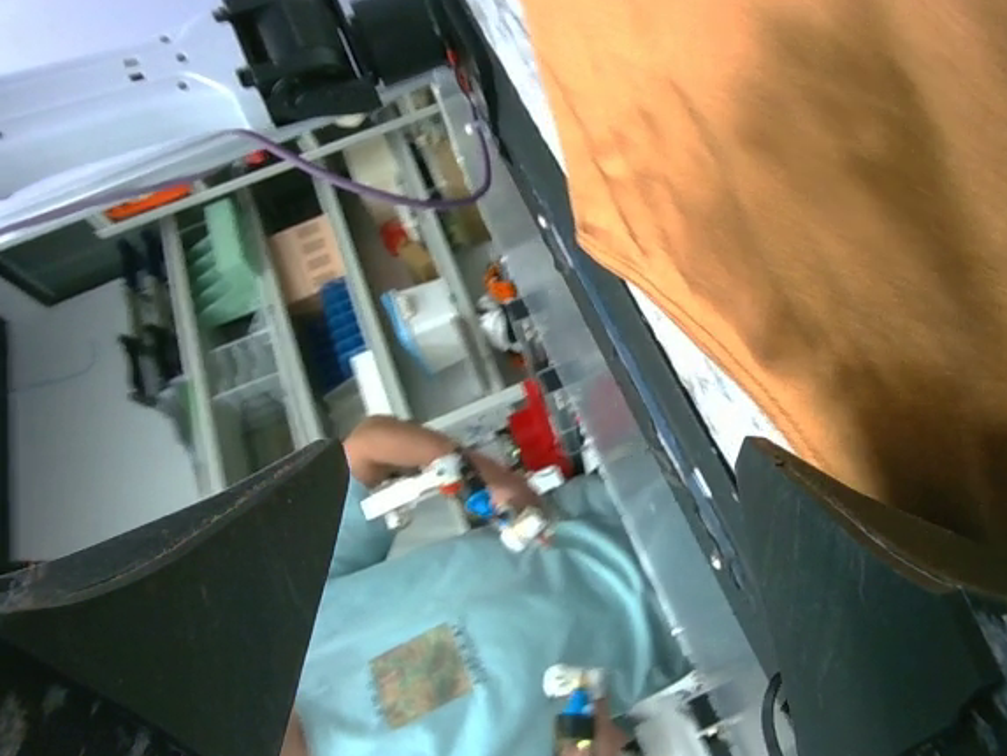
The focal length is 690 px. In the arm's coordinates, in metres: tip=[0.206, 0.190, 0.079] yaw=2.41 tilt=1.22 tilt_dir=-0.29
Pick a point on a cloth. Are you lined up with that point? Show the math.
Cloth: pixel (846, 148)
Where the gripper would land if lowered straight down: (802, 346)
Gap right in the picture: about -0.018 m (measured parallel to the ground, though from here the point appears right of the landing spot)
Gap up in the picture: about 0.052 m
Picture right, in the arm's axes = (cos(yaw), sin(yaw)) = (cos(2.41), sin(2.41)) = (-0.744, 0.668)
Picture up, in the arm's axes = (-sin(yaw), cos(yaw)) = (-0.668, -0.744)
Move = gap right * picture right + gap up * picture up = -0.018 * (-0.744, 0.668) + 0.052 * (-0.668, -0.744) = (-0.021, -0.051) m
Goal = tip + move = (0.206, 0.190) + (-0.021, -0.051) = (0.185, 0.139) m
Distance to move = sqrt((-0.021)^2 + (-0.051)^2) = 0.055 m
Lined up (within 0.02 m)? 0.055 >= 0.02, so no
